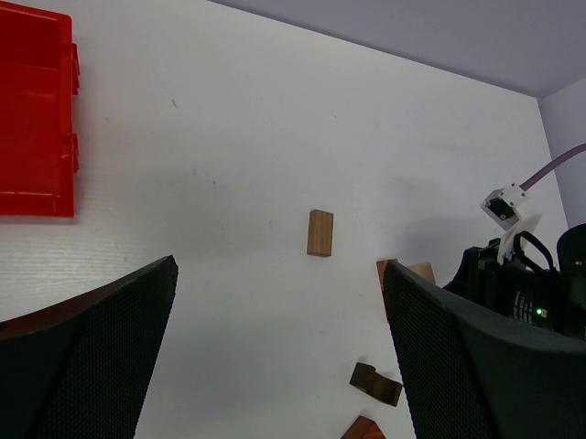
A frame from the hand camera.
Operator: For this image, determine the depth of the dark brown block at <374, 384>.
Robot: 46.8 centimeters
Operator: What's the distance between the tan cuboid at <320, 233> and the red tray at <33, 118>?
Robot: 34.7 centimeters
Operator: From this vantage point, how far off is the table at <275, 137>?
Robot: 49.4 centimeters
